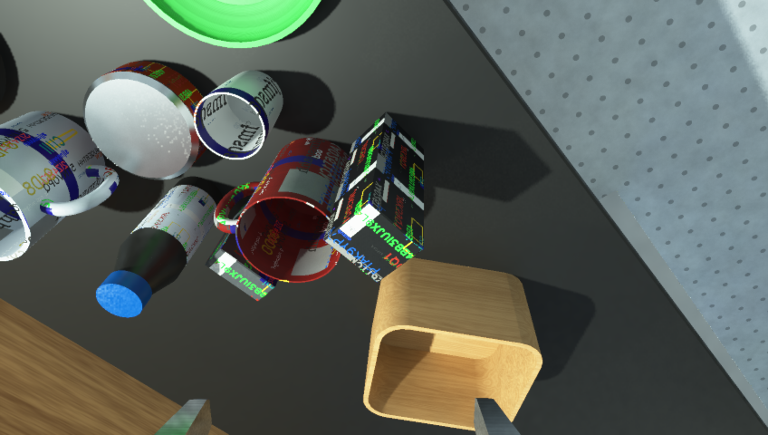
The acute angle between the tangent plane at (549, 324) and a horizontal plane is 0°.
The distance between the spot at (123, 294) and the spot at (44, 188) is 10.7 cm.
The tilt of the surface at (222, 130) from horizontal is 88°.
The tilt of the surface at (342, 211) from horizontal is 90°.
